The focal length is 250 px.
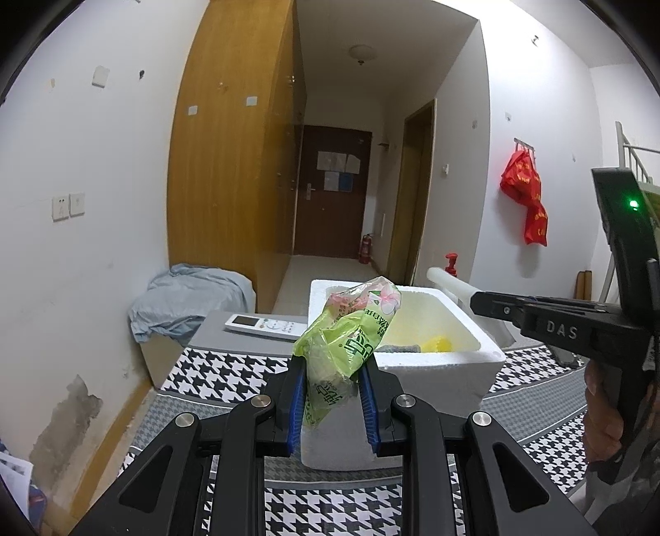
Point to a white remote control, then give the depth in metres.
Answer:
(266, 325), 0.488 metres

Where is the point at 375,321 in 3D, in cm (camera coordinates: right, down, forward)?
(2.0, 1.6, 11.6)

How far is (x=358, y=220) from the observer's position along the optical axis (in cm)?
386.9

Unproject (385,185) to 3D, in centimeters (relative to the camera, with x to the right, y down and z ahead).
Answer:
(73.0, -138.9, 322.2)

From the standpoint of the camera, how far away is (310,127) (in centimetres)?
329.6

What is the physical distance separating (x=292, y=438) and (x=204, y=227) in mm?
1476

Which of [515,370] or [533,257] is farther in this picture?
[533,257]

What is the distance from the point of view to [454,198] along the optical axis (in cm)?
157.3

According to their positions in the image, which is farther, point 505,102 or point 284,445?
point 505,102

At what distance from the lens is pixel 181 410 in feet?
0.901

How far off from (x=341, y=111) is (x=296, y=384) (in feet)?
13.616

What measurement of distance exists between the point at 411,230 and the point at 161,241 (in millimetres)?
2489

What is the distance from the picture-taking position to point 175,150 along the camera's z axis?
3.637ft

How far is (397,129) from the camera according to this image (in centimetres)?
268.8

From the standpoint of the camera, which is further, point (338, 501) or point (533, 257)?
point (533, 257)

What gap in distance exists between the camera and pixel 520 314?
0.127 m

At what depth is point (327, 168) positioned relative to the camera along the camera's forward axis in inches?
139.93

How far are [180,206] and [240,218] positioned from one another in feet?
1.285
